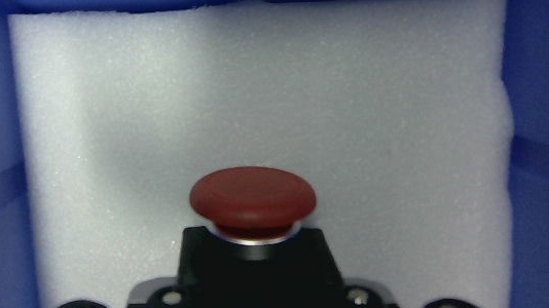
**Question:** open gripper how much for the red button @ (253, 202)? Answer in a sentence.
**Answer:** Width-wise, the red button @ (253, 202) comes in at 3.9 cm.

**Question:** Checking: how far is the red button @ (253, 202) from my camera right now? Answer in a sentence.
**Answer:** The depth of the red button @ (253, 202) is 14.4 cm.

